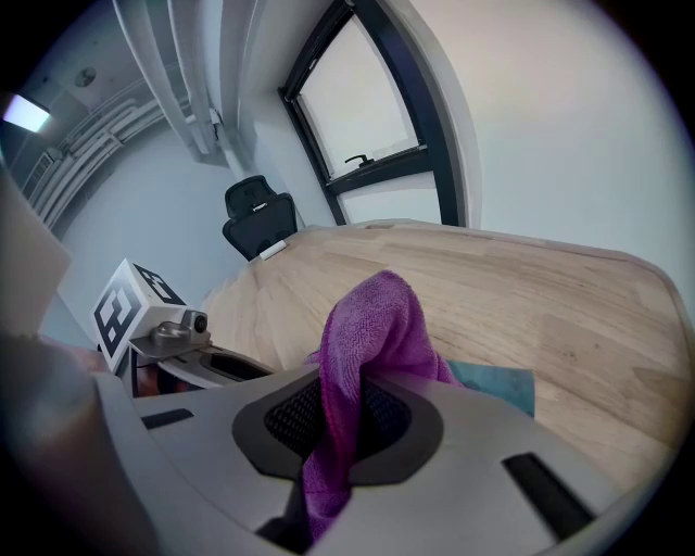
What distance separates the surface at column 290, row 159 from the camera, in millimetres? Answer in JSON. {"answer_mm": 951}
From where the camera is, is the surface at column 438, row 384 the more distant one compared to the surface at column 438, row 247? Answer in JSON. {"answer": false}
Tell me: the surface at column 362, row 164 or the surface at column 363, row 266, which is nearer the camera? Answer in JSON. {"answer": "surface at column 363, row 266"}
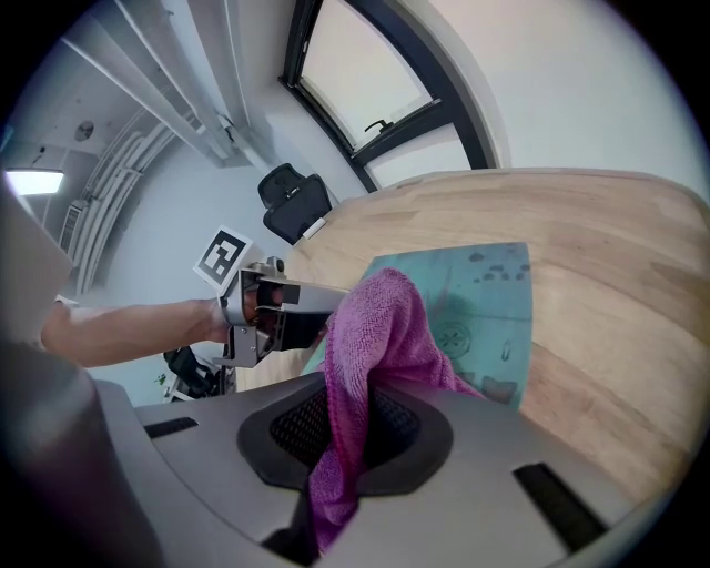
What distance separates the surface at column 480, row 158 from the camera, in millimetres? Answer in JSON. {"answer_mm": 425}
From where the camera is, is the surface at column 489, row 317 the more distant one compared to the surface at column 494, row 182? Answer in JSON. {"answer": false}
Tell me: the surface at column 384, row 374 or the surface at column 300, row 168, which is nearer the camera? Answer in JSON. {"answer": "surface at column 384, row 374"}
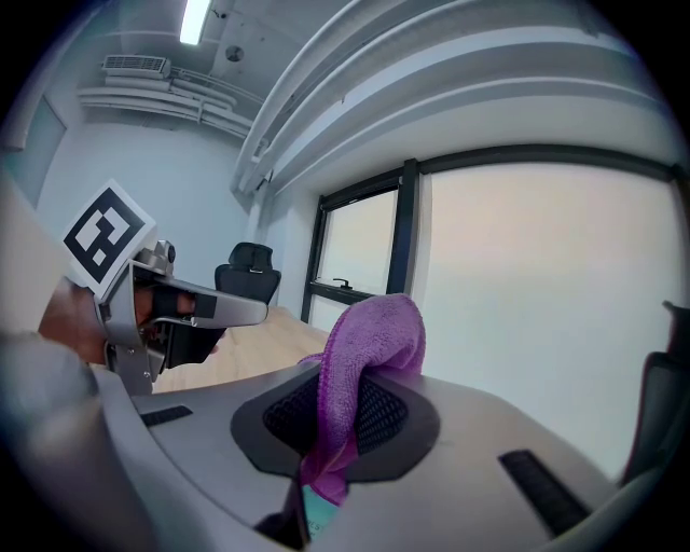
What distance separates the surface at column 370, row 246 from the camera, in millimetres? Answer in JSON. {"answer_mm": 1097}
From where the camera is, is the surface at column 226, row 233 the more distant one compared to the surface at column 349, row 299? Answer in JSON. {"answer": true}
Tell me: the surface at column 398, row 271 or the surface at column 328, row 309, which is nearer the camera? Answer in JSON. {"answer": "surface at column 398, row 271"}
